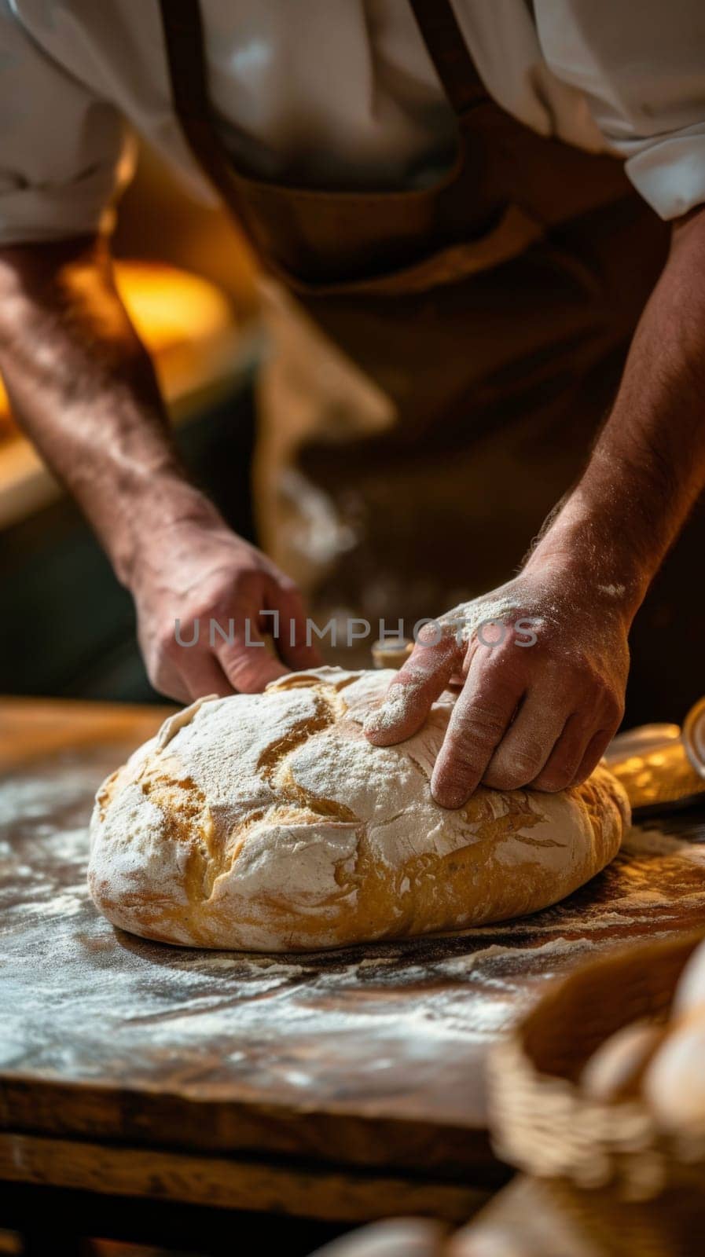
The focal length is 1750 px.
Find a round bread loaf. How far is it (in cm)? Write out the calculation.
Position in the image: (325, 830)
Edges: (92, 822), (620, 837)
Apparent span = √((620 − 92)² + (837 − 822)²) = 528 px
Physical span ≈ 32.0 cm
Depth = focal length × physical span / apparent span = 1750 × 32.0 / 528 = 106.1 cm
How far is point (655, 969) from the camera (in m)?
0.845
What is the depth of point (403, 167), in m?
1.378
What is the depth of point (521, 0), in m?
1.172
